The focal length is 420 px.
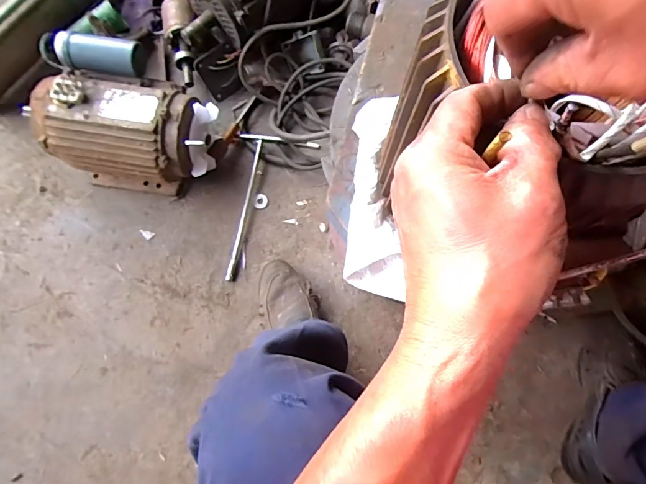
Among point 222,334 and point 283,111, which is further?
point 283,111

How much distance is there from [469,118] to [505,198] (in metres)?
0.044

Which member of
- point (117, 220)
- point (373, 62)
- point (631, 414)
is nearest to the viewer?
point (373, 62)

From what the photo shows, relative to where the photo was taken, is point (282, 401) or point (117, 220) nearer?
point (282, 401)

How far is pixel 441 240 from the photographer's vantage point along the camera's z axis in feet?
0.544

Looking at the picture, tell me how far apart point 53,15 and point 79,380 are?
2.230 feet

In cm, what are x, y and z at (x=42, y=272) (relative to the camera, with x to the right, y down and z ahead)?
(-49.1, 5.4, 72.9)

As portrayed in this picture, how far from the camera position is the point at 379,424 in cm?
17.0

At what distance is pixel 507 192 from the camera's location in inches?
6.35

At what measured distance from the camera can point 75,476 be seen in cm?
66.6

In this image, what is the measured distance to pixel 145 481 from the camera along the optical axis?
68.3cm

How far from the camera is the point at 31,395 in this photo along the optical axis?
27.12 inches

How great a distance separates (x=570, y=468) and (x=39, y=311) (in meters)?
0.910

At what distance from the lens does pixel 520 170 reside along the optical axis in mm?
166

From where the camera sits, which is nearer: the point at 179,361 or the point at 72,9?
the point at 179,361

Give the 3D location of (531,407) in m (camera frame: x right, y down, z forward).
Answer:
(0.356, 0.283, 0.711)

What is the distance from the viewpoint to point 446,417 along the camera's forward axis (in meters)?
0.163

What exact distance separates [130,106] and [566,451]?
874 millimetres

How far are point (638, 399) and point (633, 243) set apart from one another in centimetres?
25.2

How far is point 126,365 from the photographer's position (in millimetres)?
703

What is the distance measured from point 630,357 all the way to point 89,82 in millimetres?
975

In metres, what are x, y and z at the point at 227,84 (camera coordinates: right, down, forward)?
(-0.190, -0.315, 0.831)

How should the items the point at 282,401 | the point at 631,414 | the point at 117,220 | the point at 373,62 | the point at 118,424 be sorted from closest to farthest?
the point at 282,401, the point at 373,62, the point at 631,414, the point at 118,424, the point at 117,220
